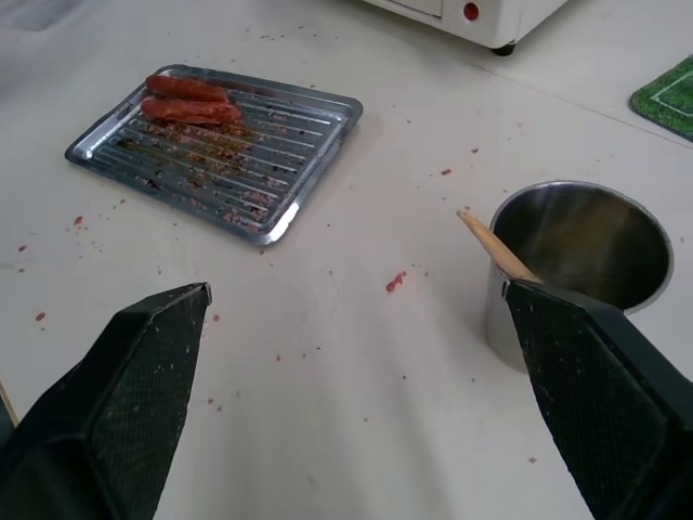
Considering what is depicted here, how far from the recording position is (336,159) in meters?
0.32

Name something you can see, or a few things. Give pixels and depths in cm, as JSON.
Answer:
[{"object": "skewer", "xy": [497, 247], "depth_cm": 15.3}]

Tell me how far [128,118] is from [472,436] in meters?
0.37

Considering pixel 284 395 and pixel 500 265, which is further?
pixel 284 395

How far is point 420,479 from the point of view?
0.20m

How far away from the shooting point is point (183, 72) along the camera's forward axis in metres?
0.40

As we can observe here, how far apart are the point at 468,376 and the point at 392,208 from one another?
0.12m

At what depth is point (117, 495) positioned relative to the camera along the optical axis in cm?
6.0

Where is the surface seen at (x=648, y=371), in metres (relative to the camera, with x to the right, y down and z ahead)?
(0.045, 0.016, 0.061)

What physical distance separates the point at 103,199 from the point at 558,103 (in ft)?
1.16

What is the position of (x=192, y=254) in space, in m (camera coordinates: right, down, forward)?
(-0.099, -0.003, 0.288)

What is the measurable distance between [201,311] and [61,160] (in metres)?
0.35

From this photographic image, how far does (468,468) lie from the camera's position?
0.20 meters

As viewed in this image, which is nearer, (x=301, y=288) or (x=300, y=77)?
(x=301, y=288)

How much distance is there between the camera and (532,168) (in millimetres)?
290

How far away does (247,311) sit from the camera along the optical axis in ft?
0.85

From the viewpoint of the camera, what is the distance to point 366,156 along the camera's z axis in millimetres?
315

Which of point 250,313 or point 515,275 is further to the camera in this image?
point 250,313
